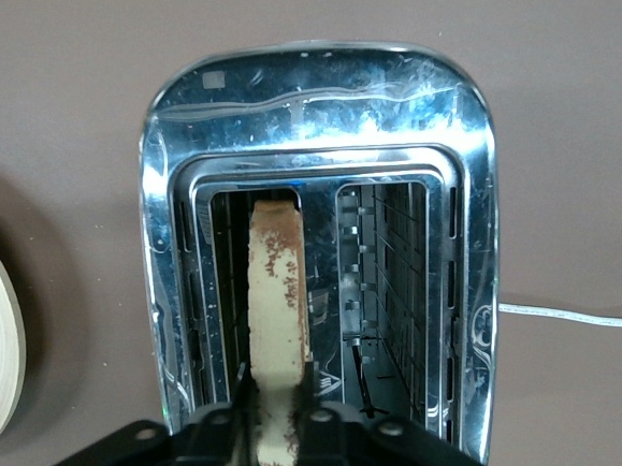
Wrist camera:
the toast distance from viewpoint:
5.6 inches
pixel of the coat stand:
Not in this picture
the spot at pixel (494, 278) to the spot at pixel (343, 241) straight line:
5.2 inches
